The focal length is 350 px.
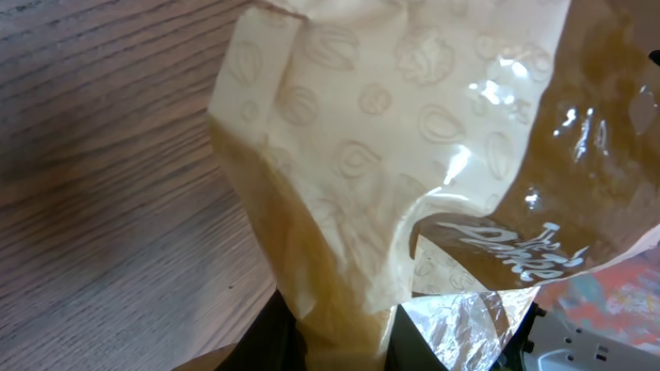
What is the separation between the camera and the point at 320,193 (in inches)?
2.75

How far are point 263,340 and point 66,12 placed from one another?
0.194 metres

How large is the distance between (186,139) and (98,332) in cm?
13.1

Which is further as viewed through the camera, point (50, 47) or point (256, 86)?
point (50, 47)

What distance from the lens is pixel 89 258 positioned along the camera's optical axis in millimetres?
198

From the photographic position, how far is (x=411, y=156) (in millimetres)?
70

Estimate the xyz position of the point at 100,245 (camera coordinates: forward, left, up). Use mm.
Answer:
(202, 134, -35)

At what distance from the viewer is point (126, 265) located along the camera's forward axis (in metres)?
0.215

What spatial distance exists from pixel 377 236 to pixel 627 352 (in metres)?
0.430

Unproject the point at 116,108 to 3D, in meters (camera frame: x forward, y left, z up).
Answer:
(0.193, 0.120, 0.043)

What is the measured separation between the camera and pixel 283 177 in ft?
0.229

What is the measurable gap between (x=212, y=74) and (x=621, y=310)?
1.126 metres

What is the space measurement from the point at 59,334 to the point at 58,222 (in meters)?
0.067

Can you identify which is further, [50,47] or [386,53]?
[50,47]

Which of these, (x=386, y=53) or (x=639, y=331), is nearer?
(x=386, y=53)

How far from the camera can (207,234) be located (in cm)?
25.2

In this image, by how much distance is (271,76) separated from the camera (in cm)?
6.6

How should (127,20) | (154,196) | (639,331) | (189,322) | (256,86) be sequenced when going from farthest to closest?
1. (639,331)
2. (189,322)
3. (154,196)
4. (127,20)
5. (256,86)

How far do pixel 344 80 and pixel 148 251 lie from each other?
20.8 cm

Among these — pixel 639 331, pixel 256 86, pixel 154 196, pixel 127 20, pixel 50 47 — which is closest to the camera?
pixel 256 86

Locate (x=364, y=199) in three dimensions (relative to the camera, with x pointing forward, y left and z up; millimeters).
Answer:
(70, -7, -3)

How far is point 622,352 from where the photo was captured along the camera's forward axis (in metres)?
0.346

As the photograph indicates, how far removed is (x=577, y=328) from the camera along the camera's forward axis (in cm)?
37.9
